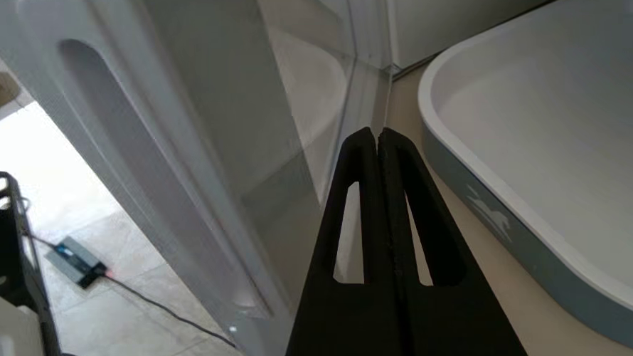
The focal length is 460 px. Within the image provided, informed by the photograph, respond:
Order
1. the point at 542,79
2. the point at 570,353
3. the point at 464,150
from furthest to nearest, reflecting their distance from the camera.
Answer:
the point at 542,79 → the point at 464,150 → the point at 570,353

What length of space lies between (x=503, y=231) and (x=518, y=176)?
7.5 centimetres

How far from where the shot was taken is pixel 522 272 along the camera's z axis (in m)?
0.370

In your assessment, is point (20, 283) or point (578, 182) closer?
point (578, 182)

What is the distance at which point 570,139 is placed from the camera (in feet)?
1.459

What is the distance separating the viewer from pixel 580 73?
1.647ft

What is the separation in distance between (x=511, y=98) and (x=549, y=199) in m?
0.135

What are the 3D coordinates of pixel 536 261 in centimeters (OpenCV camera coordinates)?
(16.9, 6.4, 35.0)

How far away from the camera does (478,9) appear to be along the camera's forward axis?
0.523 metres

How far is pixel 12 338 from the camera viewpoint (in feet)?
1.607

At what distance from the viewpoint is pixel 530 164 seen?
17.15 inches

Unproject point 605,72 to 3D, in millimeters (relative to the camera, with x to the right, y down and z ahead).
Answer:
(319, -115, 495)

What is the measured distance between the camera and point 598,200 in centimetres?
39.3

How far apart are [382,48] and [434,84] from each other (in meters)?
0.085

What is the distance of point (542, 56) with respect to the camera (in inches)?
19.99

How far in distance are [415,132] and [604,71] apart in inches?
8.69

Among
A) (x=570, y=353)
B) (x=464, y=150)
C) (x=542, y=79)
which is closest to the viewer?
(x=570, y=353)

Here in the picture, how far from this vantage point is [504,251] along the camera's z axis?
0.388 m

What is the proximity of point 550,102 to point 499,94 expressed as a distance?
0.054 metres

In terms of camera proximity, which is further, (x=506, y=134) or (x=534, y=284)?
(x=506, y=134)

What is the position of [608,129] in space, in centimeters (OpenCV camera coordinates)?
(28.7, -4.7, 44.2)

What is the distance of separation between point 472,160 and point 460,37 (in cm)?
21.1

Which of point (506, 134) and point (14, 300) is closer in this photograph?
point (506, 134)
